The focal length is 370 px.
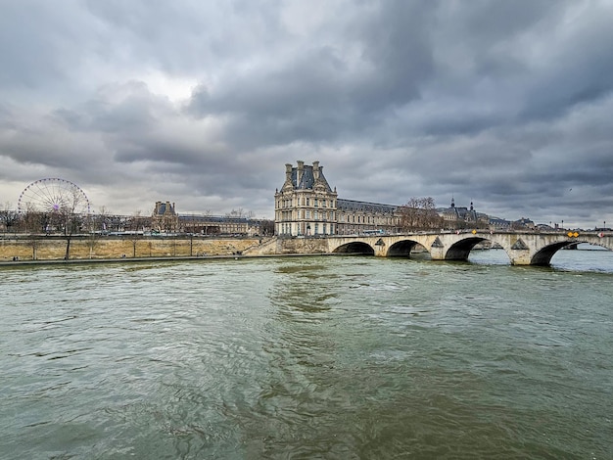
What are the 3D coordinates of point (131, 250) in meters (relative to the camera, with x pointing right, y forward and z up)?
(-29.21, 62.12, -3.35)

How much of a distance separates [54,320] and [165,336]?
6.78 metres

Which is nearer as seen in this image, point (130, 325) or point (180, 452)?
point (180, 452)

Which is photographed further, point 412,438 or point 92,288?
point 92,288

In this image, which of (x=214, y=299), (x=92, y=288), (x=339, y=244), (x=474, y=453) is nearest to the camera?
(x=474, y=453)

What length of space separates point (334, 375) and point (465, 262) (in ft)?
156

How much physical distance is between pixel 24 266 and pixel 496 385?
52.3 metres

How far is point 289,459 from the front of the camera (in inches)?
240

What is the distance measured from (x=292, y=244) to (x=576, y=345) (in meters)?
64.3

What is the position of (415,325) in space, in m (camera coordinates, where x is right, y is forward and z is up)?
(4.49, 15.30, -3.93)

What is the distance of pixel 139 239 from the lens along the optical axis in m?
64.6

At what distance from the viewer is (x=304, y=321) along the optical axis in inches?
639

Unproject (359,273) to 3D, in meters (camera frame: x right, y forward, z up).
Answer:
(5.36, 37.31, -4.37)

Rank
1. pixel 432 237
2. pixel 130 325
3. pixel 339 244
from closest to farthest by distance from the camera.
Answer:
pixel 130 325 → pixel 432 237 → pixel 339 244

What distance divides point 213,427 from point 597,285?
3156 centimetres

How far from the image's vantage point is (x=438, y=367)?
34.2 ft

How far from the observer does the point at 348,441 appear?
671cm

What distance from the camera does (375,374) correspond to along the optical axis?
389 inches

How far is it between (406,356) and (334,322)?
498 centimetres

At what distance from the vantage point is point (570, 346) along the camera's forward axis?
1244 centimetres

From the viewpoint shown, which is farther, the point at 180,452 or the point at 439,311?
the point at 439,311

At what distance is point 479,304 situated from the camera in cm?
2014

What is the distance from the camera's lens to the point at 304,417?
24.8 feet
